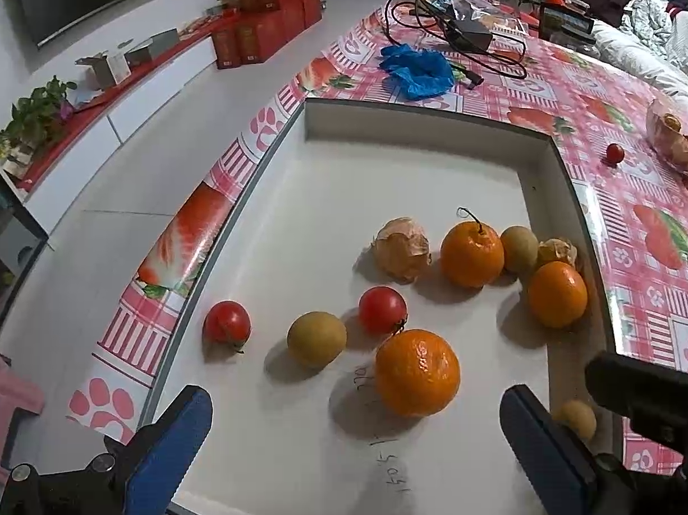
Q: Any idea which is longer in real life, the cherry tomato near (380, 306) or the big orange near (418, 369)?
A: the big orange
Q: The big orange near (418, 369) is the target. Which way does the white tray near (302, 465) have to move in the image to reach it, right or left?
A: right
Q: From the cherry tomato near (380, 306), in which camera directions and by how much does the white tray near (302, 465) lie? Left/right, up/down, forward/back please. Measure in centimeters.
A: left 3.6 centimeters; down 7.2 centimeters; back 1.9 centimeters
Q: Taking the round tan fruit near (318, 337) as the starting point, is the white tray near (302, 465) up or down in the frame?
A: down
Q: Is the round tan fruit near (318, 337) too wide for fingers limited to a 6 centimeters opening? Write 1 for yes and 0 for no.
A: 0
